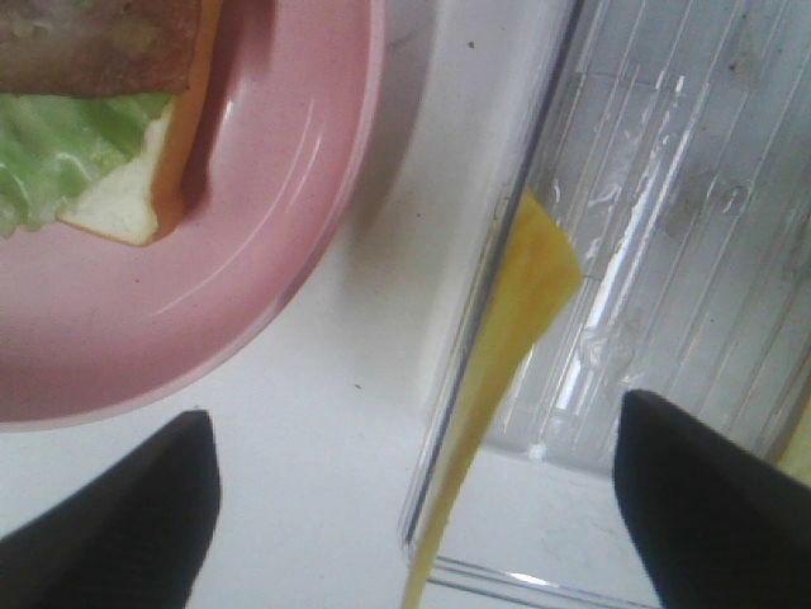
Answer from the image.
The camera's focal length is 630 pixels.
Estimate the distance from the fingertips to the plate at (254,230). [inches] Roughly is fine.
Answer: Around 3in.
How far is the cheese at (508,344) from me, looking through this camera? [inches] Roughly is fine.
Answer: Around 4in.
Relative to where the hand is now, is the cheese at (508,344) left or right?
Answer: Right.
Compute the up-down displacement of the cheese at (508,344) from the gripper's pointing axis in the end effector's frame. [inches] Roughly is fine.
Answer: Up: 1in.
